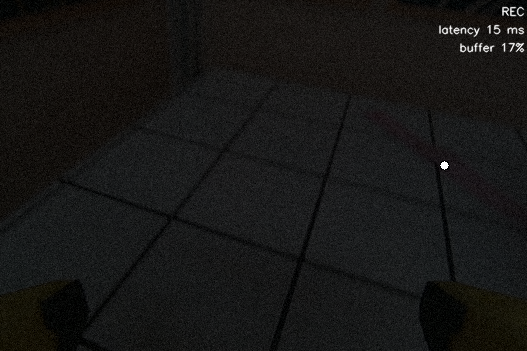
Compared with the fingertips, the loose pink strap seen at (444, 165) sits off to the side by 19.3 centimetres right.
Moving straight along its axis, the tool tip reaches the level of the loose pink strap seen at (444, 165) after 23.8 centimetres.
